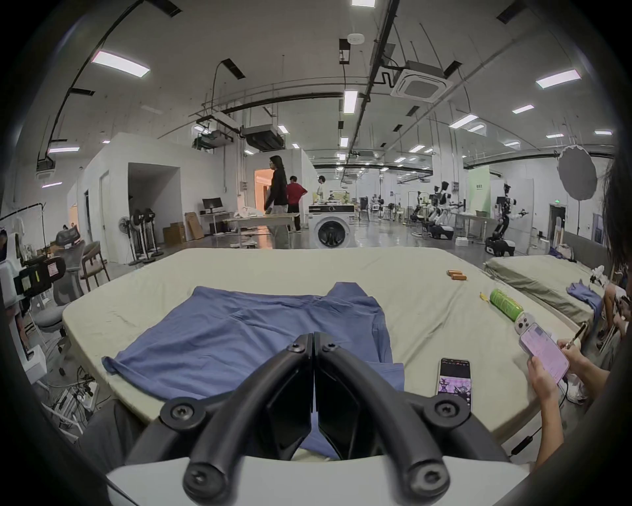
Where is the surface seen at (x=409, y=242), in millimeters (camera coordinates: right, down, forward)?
(2218, -249, 4078)

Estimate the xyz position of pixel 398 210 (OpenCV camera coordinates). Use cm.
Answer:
(354.3, -185.1, 741.3)

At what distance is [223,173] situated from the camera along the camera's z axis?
633.6 cm

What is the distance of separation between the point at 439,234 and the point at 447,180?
3140mm

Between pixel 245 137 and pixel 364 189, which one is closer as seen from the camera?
pixel 245 137

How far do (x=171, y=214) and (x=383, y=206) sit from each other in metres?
8.119

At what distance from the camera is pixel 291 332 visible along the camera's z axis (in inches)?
16.97

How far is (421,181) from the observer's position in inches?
281.97

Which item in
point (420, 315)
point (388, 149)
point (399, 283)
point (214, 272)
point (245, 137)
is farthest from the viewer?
point (388, 149)

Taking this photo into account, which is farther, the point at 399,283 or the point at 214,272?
the point at 214,272

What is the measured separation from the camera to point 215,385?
0.829 ft

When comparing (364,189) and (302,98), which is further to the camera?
(364,189)

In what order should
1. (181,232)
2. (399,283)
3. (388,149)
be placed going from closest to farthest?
(399,283) < (181,232) < (388,149)

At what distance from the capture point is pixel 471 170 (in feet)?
13.328

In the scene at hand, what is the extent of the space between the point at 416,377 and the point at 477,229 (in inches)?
253.34

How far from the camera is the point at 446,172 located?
5565 millimetres

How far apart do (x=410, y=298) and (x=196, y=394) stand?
63.4cm

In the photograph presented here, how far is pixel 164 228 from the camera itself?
4715mm

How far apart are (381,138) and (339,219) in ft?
25.580

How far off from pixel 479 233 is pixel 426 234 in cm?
183.7

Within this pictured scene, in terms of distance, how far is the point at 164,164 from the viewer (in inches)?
148.70

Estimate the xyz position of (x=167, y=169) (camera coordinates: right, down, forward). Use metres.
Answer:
(-4.555, -2.568, 4.154)

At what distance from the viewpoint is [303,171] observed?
278.04 inches
